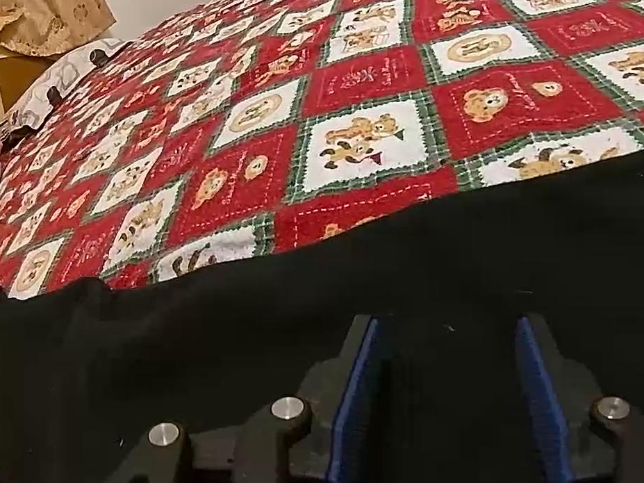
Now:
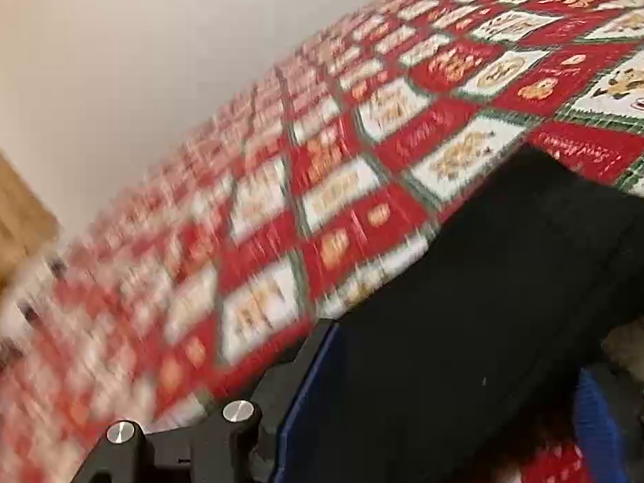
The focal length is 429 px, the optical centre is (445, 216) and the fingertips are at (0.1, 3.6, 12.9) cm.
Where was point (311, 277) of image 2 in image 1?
[448, 125]
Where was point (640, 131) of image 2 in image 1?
out of view
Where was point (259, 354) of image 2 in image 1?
[358, 196]
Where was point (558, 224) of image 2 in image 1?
out of view
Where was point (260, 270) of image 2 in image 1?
[368, 100]
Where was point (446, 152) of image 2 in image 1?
[629, 56]
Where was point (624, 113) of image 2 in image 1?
out of view
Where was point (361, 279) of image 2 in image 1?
[535, 146]
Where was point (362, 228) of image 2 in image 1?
[527, 94]
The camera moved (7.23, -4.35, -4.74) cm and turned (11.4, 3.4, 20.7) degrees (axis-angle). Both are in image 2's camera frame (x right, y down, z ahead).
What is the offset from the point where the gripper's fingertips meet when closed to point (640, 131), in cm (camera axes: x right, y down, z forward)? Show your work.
In image 1: out of view, so can't triangulate
Estimated depth: about 19.1 cm
Right of the camera: about 9.5 cm
Down from the camera: about -4.1 cm
Offset = (right, down, depth) - fingertips = (9.5, -4.1, 19.1) - (0.1, 3.6, 12.9) = (9.4, -7.7, 6.2) cm
Is that point where the fingertips would close? no
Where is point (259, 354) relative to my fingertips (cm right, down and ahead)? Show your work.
In image 1: (358, 196)
Lens distortion: too large to triangulate
Estimated depth: about 25.1 cm
Right of the camera: about -12.2 cm
Down from the camera: about 9.0 cm
Offset = (right, down, depth) - fingertips = (-12.2, 9.0, 25.1) - (0.1, 3.6, 12.9) = (-12.3, 5.4, 12.2) cm
Is that point where the fingertips would close? no
